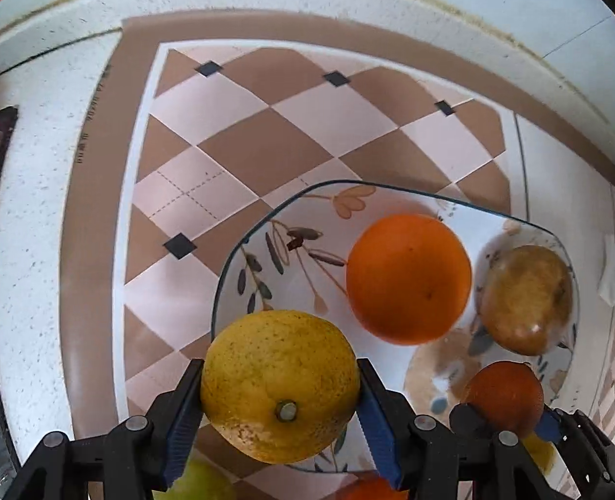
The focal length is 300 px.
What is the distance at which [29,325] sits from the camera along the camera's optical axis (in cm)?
13.5

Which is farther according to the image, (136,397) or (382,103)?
(382,103)

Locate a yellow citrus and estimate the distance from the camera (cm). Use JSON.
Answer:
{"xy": [280, 386], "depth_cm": 7.7}

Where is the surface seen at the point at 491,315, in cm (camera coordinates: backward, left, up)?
(-14.7, -10.7, -3.4)

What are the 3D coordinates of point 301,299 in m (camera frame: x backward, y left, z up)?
(-0.155, 0.003, -0.026)

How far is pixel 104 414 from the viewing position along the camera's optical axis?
0.140 meters

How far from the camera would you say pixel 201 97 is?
163mm

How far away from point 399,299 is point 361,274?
0.019 metres

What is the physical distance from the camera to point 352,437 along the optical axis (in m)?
0.150

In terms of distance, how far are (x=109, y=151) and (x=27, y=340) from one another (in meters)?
0.145

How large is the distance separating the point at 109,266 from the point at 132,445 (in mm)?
128

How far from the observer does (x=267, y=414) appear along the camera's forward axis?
7.5 cm

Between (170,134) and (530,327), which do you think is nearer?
(530,327)

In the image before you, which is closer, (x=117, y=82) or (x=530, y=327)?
(x=530, y=327)

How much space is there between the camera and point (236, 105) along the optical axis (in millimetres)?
165

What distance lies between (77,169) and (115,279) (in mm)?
80

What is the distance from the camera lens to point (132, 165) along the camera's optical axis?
0.505 feet

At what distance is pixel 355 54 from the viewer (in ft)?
0.591
